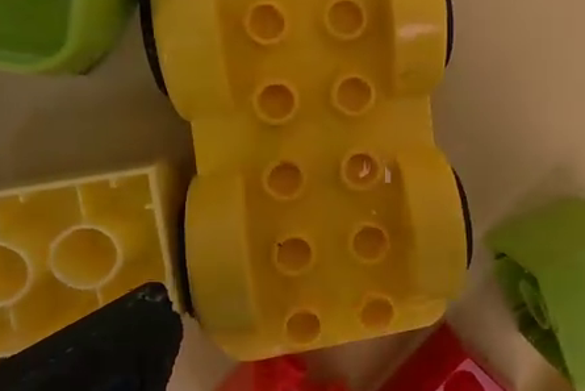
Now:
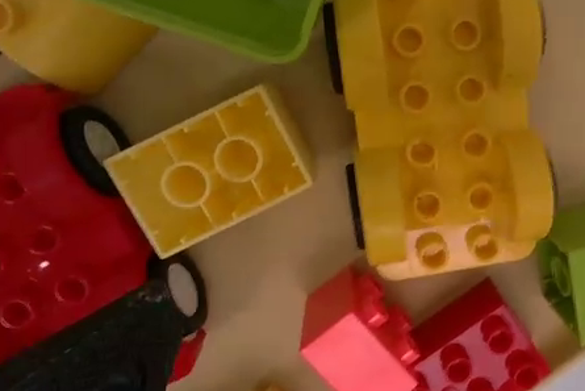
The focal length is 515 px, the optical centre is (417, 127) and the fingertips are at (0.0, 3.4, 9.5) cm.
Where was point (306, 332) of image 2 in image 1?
out of view
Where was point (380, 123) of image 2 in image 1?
[224, 136]
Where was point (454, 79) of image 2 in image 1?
[330, 78]
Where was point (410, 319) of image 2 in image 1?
out of view
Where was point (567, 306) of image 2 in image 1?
[549, 341]
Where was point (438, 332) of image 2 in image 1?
out of view
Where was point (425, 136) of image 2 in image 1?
[289, 155]
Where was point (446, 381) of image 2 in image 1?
out of view
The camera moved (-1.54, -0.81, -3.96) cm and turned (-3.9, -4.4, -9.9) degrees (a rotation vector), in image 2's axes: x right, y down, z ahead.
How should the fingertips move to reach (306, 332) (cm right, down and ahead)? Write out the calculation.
Same point in image 1: out of view, so can't triangulate
Estimated depth ≈ 15.3 cm
Right of the camera = (x - centre x) * depth / focal length = (306 - 417) * 15.3 / 515 = -3.3 cm
Down from the camera = (y - centre y) * depth / focal length = (332 - 127) * 15.3 / 515 = 6.1 cm
Offset = (right, down, depth) - fingertips = (-3.3, 6.1, 15.3) - (0.0, 3.4, 9.5) = (-3.3, 2.7, 5.8) cm
Between the fingers? no
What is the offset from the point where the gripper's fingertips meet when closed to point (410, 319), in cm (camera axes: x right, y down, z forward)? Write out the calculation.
Same point in image 1: out of view, so can't triangulate
Estimated depth ≈ 18.2 cm
Right of the camera = (x - centre x) * depth / focal length = (410 - 417) * 18.2 / 515 = -0.2 cm
Down from the camera = (y - centre y) * depth / focal length = (319 - 127) * 18.2 / 515 = 6.8 cm
Offset = (right, down, depth) - fingertips = (-0.2, 6.8, 18.2) - (0.0, 3.4, 9.5) = (-0.2, 3.4, 8.7) cm
Between the fingers? no
